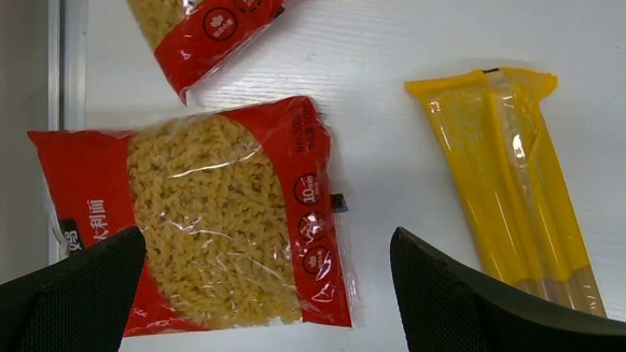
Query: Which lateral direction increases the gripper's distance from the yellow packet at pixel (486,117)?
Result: left
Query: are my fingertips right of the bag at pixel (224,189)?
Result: yes
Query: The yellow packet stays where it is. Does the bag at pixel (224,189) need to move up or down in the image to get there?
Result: up
